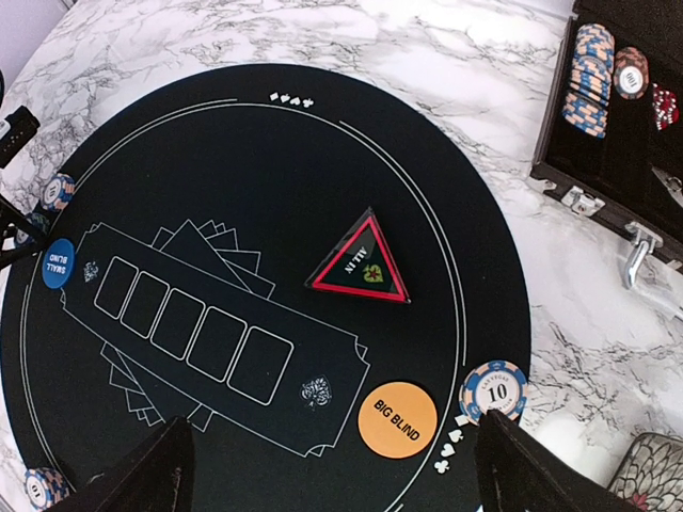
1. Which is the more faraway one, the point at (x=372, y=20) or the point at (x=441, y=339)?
The point at (x=372, y=20) is the farther one.
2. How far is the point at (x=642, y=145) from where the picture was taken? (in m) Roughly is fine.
Looks like 0.23 m.
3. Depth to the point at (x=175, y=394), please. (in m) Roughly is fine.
0.23 m.
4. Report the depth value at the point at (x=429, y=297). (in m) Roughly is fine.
Around 0.23 m.
